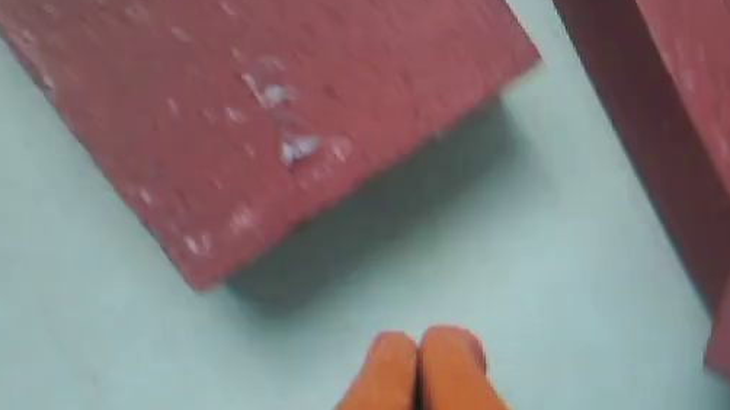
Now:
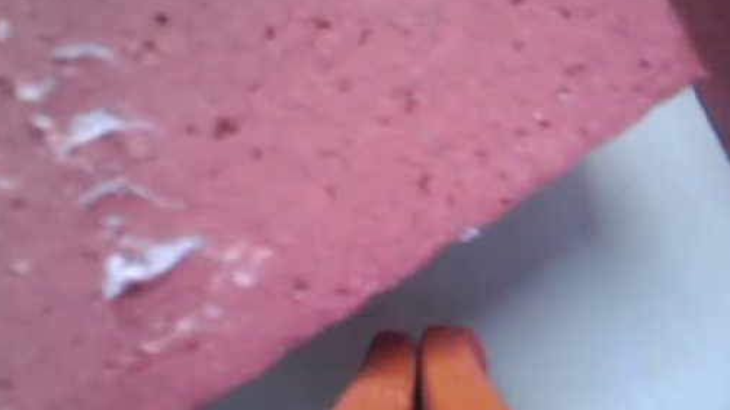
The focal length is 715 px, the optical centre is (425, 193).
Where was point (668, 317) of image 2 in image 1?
[639, 339]
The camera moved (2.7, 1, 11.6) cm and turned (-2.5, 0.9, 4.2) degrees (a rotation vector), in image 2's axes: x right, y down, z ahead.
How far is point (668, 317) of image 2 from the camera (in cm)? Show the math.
In image 1: (639, 339)
Lens distortion: small
With the camera's turn undone = (639, 339) rotated by (2.5, -0.9, -4.2) degrees = (634, 291)
Disparity in x = 634 − 668 = -34 px
Pixels from centre = 634 − 425 = 209 px
Depth = (focal length × move right − pixels from centre × move ahead) / disparity = (715 × 2.7 − 209 × 11.6) / (-34) = (1930.5 − 2424.4) / (-34) = -493.9 / (-34) = 14.5 cm
